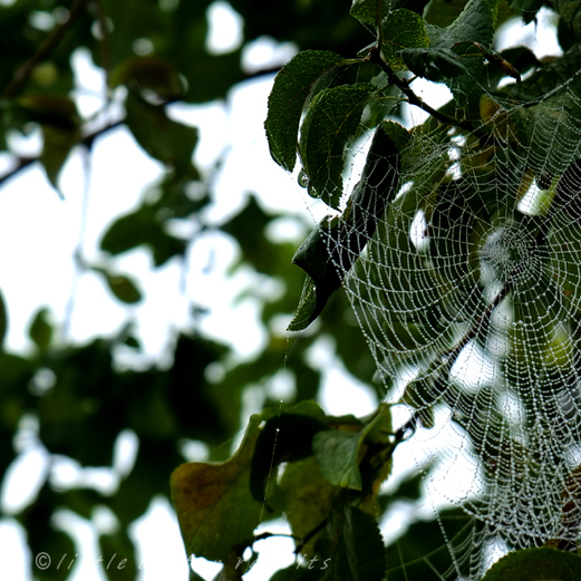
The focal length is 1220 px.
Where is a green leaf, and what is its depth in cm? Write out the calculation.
Position in the image: (350, 226)
Opposite edges: (292, 329), (404, 128)
Size in pixels = sqrt((404 - 292)**2 + (329 - 128)**2) = 230 px
Real size ~ 8.1 cm
Depth = focal length * real size / size in pixels = 1220 * 8.1 / 230 = 43.0 cm
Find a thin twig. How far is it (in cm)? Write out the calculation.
Position in the image: (417, 99)
Opposite edges: (367, 57), (484, 136)
Size in pixels = sqrt((484 - 367)**2 + (136 - 57)**2) = 141 px
Real size ~ 4.7 cm
Depth = focal length * real size / size in pixels = 1220 * 4.7 / 141 = 40.7 cm
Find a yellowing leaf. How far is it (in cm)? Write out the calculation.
Position in the image: (216, 501)
Opposite edges: (199, 555), (254, 415)
Size in pixels = sqrt((254 - 199)**2 + (555 - 415)**2) = 150 px
Real size ~ 6.0 cm
Depth = focal length * real size / size in pixels = 1220 * 6.0 / 150 = 48.8 cm
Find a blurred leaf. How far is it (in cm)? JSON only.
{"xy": [554, 568], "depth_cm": 39.0}
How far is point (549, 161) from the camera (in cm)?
43.5
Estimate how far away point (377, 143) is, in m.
0.431
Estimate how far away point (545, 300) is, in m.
0.616
